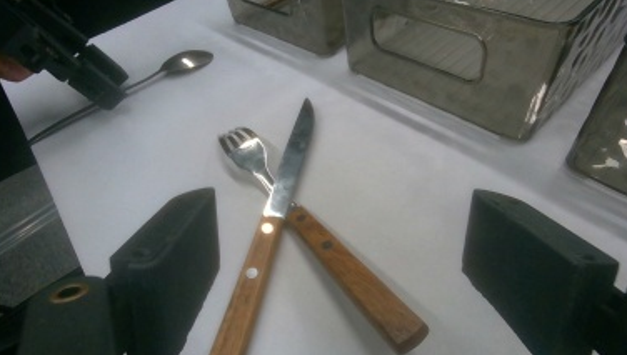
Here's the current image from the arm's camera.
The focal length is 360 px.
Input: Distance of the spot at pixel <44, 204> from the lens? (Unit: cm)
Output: 120.6
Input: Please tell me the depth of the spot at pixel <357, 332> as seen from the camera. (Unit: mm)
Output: 166
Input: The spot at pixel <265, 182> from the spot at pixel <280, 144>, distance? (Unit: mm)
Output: 41
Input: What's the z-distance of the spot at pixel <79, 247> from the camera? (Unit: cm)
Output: 22.7
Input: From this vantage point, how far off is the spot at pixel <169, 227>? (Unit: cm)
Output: 7.6
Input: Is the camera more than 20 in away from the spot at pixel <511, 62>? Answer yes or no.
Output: no
